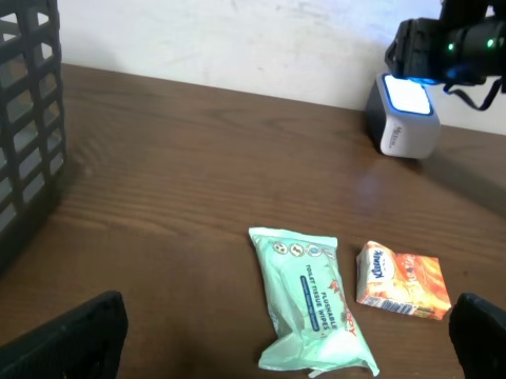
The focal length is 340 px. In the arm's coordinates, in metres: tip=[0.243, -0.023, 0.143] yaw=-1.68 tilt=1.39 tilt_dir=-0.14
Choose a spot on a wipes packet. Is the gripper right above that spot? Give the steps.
Wipes packet: pixel (319, 343)
Spot straight below the gripper: below the picture
Offset right in the picture: about 0.052 m
Offset up in the picture: about 0.068 m
Picture right, in the arm's axes = (cos(yaw), sin(yaw)) = (cos(-1.68), sin(-1.68)) = (-0.109, -0.994)
Picture up, in the arm's axes = (-sin(yaw), cos(yaw)) = (0.994, -0.109)
Move = offset right * picture right + offset up * picture up = 0.052 * (-0.109, -0.994) + 0.068 * (0.994, -0.109) = (0.062, -0.059) m
Target = tip + move = (0.243, -0.023) + (0.062, -0.059) = (0.305, -0.082) m
Distance to move = sqrt(0.062^2 + (-0.059)^2) = 0.086 m
Lined up (within 0.02 m)? 0.086 >= 0.02, so no
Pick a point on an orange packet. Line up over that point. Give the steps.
Orange packet: pixel (402, 284)
Spot straight below the gripper: below the picture
Offset right in the picture: about 0.127 m
Offset up in the picture: about 0.128 m
Picture right, in the arm's axes = (cos(yaw), sin(yaw)) = (cos(-1.68), sin(-1.68)) = (-0.109, -0.994)
Picture up, in the arm's axes = (-sin(yaw), cos(yaw)) = (0.994, -0.109)
Move = offset right * picture right + offset up * picture up = 0.127 * (-0.109, -0.994) + 0.128 * (0.994, -0.109) = (0.113, -0.140) m
Target = tip + move = (0.243, -0.023) + (0.113, -0.140) = (0.356, -0.163) m
Distance to move = sqrt(0.113^2 + (-0.140)^2) = 0.180 m
Lined up before the move (within 0.02 m)? 0.180 >= 0.02, so no
